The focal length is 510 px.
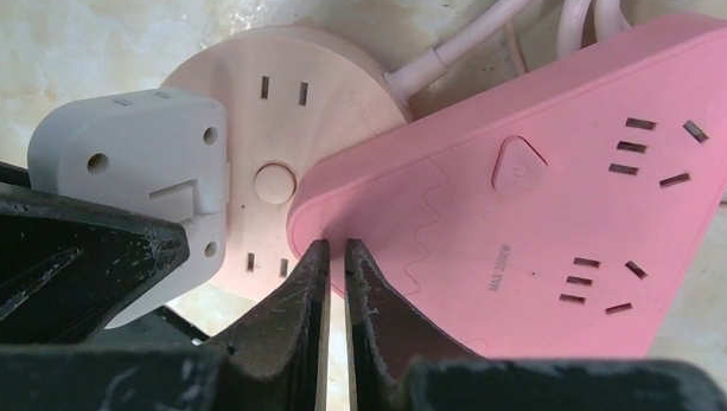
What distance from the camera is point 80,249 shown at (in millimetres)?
117

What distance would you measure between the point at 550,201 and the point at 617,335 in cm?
4.6

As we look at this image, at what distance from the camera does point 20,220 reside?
10.2 centimetres

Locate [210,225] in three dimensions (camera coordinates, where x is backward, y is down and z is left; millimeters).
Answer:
(-164, 6, 49)

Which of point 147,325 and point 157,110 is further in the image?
point 147,325

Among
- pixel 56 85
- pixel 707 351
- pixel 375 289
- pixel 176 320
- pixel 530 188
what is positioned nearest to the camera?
pixel 375 289

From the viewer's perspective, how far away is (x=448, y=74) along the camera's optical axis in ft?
0.604

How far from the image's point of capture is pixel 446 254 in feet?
0.476

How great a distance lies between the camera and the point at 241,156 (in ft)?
0.562

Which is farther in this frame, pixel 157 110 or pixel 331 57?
pixel 331 57

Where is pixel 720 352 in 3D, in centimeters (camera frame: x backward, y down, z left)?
(-19.3, 5.4, -13.2)

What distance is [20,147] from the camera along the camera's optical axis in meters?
0.251

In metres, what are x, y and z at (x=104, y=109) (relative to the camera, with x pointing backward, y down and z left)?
(-0.127, -0.024, 0.065)

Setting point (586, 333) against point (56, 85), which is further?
point (56, 85)

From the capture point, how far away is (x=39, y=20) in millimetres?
222

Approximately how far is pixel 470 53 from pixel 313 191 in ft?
0.258

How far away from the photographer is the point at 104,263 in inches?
4.90

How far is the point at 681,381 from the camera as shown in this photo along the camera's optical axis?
0.035 m

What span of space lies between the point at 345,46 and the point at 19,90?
17.3 cm

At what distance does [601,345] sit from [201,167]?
0.128m

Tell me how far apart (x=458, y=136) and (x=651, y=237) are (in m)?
0.057

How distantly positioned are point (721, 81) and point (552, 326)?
0.076 metres

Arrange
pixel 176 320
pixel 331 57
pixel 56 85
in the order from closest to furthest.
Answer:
pixel 331 57 < pixel 56 85 < pixel 176 320
